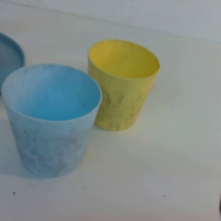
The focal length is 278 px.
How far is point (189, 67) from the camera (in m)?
0.493
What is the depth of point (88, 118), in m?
0.226
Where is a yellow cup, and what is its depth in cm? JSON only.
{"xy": [123, 83], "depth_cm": 26.7}
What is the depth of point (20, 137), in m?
0.225
